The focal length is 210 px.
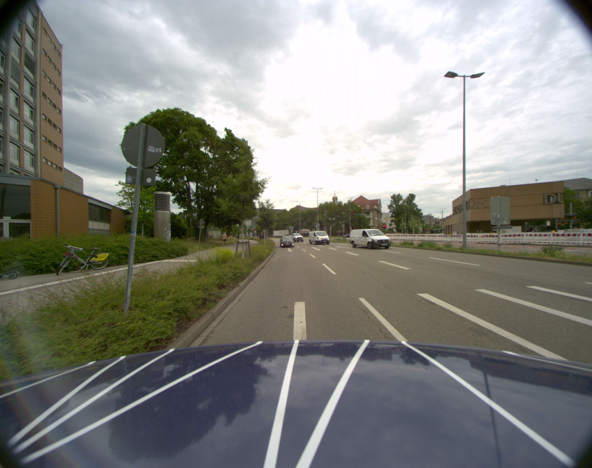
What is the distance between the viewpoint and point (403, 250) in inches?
685

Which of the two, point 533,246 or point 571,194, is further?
point 571,194

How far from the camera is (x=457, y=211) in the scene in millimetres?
38613

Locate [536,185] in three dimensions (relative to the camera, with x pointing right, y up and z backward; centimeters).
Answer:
(3149, 665, -2733)

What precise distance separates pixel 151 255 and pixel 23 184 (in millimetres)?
9559

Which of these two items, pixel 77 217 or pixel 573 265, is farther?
pixel 77 217

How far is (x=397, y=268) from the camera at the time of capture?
922cm

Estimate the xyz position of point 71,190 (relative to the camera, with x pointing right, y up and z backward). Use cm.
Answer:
(-1856, 375, -1712)

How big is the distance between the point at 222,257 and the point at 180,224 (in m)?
35.8

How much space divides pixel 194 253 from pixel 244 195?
9244mm

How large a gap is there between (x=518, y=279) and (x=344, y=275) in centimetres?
543

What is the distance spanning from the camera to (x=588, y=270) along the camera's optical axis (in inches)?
291

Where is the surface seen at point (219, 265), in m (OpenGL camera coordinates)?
(-2.58, -0.98, -6.92)

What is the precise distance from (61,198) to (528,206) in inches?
1941

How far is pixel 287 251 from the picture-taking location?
21515 millimetres

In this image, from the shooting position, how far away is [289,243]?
25813 millimetres

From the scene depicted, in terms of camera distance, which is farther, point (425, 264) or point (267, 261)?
point (267, 261)

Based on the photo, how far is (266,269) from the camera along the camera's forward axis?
10.3 m

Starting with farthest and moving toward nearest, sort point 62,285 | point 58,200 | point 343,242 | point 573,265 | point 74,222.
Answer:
point 343,242 > point 74,222 > point 58,200 > point 573,265 > point 62,285

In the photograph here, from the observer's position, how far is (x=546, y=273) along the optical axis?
23.8 feet

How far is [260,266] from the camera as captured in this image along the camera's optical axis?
35.2 feet

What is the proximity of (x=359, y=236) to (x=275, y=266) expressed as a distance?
12370 mm

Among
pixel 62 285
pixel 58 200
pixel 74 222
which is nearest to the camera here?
pixel 62 285
